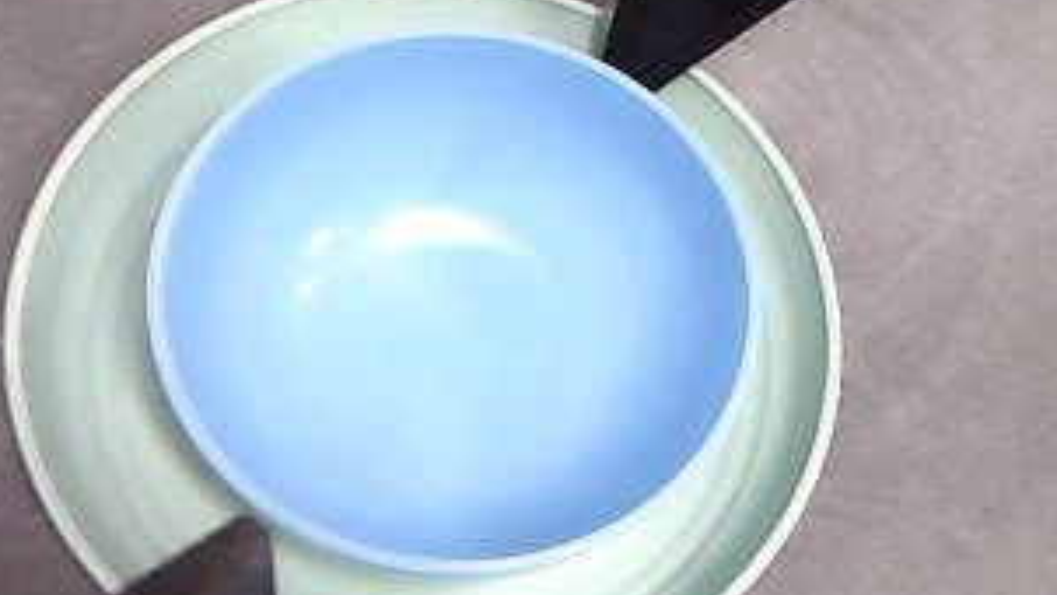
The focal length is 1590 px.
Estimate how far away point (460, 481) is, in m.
0.39
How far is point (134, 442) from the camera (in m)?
0.36
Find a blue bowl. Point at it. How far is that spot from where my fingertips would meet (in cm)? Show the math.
Where the fingertips would meet: at (742, 555), depth ≈ 12.3 cm
Blue bowl: at (449, 292), depth ≈ 41.8 cm
Forward = object depth - fingertip depth = 41.8 - 12.3 = 29.5 cm
Right of the fingertips ≈ -7.5 cm
Down from the fingertips ≈ 0.2 cm
Total distance = √(forward² + right² + down²) = √(29.5² + (-7.5)² + 0.2²) = 30.4 cm
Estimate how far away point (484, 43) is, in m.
0.41
